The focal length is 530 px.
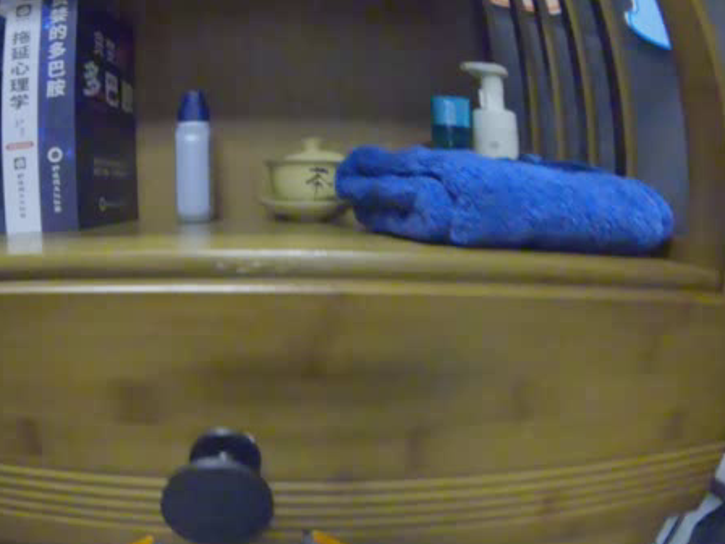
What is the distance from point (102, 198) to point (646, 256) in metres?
0.435

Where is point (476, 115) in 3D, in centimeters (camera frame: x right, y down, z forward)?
(11.8, -17.7, 49.8)

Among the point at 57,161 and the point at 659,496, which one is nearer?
the point at 659,496

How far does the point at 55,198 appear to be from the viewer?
37.6 centimetres

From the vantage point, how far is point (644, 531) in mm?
272

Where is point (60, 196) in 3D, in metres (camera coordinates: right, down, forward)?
(-0.238, -0.078, 0.377)

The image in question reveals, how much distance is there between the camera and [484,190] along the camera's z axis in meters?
0.253

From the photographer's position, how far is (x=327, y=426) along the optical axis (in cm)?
20.7

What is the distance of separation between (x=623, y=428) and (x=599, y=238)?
11.5 centimetres

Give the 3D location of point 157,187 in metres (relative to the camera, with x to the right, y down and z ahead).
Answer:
(-0.217, -0.112, 0.544)

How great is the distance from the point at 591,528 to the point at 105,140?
51.5cm

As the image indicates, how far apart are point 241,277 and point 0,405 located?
0.124 meters

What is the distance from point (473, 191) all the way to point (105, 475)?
0.226m

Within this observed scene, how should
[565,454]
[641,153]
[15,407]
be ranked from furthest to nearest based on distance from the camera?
[641,153] > [565,454] > [15,407]

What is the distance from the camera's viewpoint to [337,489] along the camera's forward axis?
0.689 ft

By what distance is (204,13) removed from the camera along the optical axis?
1.725ft

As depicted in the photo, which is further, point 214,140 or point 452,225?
point 214,140

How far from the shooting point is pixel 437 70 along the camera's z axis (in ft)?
1.882

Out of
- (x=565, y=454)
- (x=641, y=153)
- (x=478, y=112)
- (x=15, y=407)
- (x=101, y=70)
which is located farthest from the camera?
(x=478, y=112)

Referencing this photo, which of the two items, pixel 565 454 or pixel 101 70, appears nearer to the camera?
pixel 565 454

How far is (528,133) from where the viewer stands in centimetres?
49.7

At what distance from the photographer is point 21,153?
36.6cm

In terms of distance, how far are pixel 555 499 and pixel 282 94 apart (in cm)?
50.7
